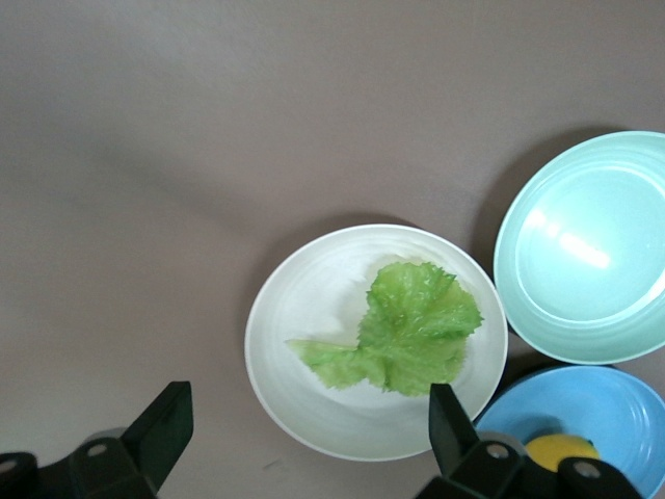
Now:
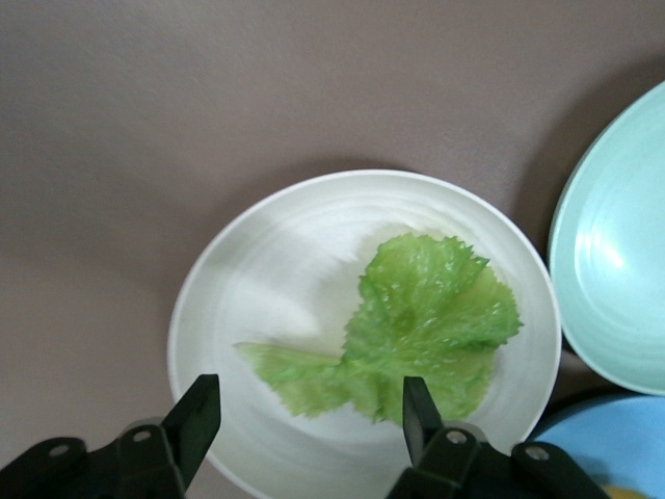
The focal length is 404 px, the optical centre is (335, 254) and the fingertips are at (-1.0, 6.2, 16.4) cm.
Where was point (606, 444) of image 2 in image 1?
[554, 403]
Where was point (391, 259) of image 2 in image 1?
[387, 279]
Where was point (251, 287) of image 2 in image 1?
[296, 302]
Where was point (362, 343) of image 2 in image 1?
[370, 335]
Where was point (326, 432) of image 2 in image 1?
[351, 401]
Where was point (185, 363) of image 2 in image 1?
[255, 354]
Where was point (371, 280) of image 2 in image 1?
[374, 293]
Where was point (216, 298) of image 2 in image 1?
[273, 310]
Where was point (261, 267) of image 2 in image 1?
[301, 288]
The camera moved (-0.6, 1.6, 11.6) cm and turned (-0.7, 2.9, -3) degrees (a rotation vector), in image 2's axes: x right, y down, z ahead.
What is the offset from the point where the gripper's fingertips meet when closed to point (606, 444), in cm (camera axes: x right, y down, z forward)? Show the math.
In image 1: (554, 403)
Lens distortion: small
Corrected for the turn = (554, 403) rotated by (0.7, -2.9, 3) degrees = (520, 404)
Shift in x = 520 − 606 = -86 px
Pixels from centre = 520 − 335 = 185 px
Depth = (focal length × move right − pixels from centre × move ahead) / shift = (404 × (-0.6) − 185 × 11.6) / (-86) = (-242.4 − 2146) / (-86) = -2388.4 / (-86) = 27.8 cm
Right of the camera ≈ 18.8 cm
Down from the camera ≈ 13.3 cm
From the fingertips = (right, down, depth) − fingertips = (18.8, 13.3, 27.8) − (-1.0, 6.2, 16.4) = (19.8, 7.1, 11.4) cm
Between the fingers? no
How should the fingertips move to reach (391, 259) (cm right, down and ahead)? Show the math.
In image 1: (387, 279)
Lens distortion: small
Corrected for the turn = (387, 279) rotated by (0.7, -2.9, 3) degrees = (365, 276)
Shift in x = 365 − 391 = -26 px
Pixels from centre = 365 − 335 = 30 px
Depth = (focal length × move right − pixels from centre × move ahead) / shift = (404 × (-0.6) − 30 × 11.6) / (-26) = (-242.4 − 348) / (-26) = -590.4 / (-26) = 22.7 cm
Right of the camera = (x − centre x) × depth / focal length = (391 − 335) × 22.7 / 404 = 3.1 cm
Down from the camera = (y − centre y) × depth / focal length = (259 − 254) × 22.7 / 404 = 0.3 cm
From the fingertips = (right, down, depth) − fingertips = (3.1, 0.3, 22.7) − (-1.0, 6.2, 16.4) = (4.1, -5.9, 6.3) cm
Between the fingers? no
